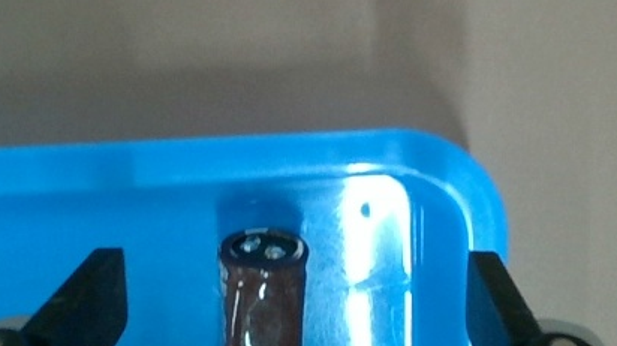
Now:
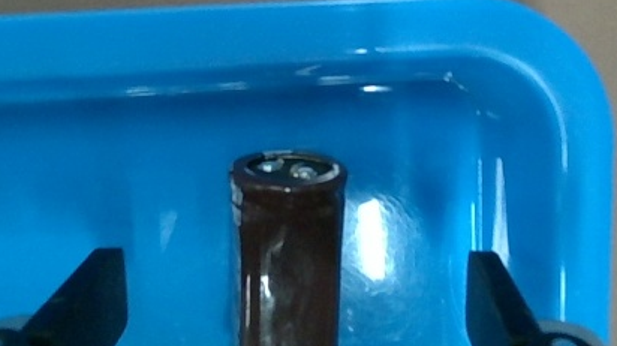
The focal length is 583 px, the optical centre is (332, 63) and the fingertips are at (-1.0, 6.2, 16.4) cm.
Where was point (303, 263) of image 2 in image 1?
[274, 324]
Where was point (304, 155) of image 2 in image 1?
[276, 232]
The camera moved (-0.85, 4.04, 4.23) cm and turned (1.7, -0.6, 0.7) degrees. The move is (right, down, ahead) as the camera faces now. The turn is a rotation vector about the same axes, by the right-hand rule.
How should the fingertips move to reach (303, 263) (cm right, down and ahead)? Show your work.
Same point in image 1: (274, 324)
Lens distortion: small
Corrected for the turn = (274, 324) rotated by (-1.7, 0.6, -0.7) degrees = (283, 345)
Disparity in y = 345 − 263 = 82 px
Pixels from centre = 345 − 63 = 282 px
Depth = (focal length × move down − pixels from centre × move ahead) ÷ disparity = (583 × 4.04 − 282 × 4.23) ÷ 82 = (2355.32 − 1192.86) ÷ 82 = 1162.46 ÷ 82 = 14.2 cm
Right of the camera = (x − centre x) × depth ÷ focal length = (303 − 332) × 14.2 ÷ 583 = -0.7 cm
Down from the camera = (y − centre y) × depth ÷ focal length = (263 − 63) × 14.2 ÷ 583 = 4.9 cm
Offset = (right, down, depth) − fingertips = (-0.7, 4.9, 14.2) − (-1.0, 6.2, 16.4) = (0.3, -1.3, -2.2) cm
Between the fingers? maybe
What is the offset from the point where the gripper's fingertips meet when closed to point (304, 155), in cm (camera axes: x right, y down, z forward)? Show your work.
Same point in image 1: (276, 232)
Lens distortion: small
Corrected for the turn = (276, 232) rotated by (-1.7, 0.6, -0.7) degrees = (284, 251)
Disparity in y = 251 − 155 = 96 px
Pixels from centre = 251 − 63 = 188 px
Depth = (focal length × move down − pixels from centre × move ahead) ÷ disparity = (583 × 4.04 − 188 × 4.23) ÷ 96 = (2355.32 − 795.24) ÷ 96 = 1560.08 ÷ 96 = 16.3 cm
Right of the camera = (x − centre x) × depth ÷ focal length = (304 − 332) × 16.3 ÷ 583 = -0.8 cm
Down from the camera = (y − centre y) × depth ÷ focal length = (155 − 63) × 16.3 ÷ 583 = 2.6 cm
Offset = (right, down, depth) − fingertips = (-0.8, 2.6, 16.3) − (-1.0, 6.2, 16.4) = (0.2, -3.6, -0.1) cm
Between the fingers? no
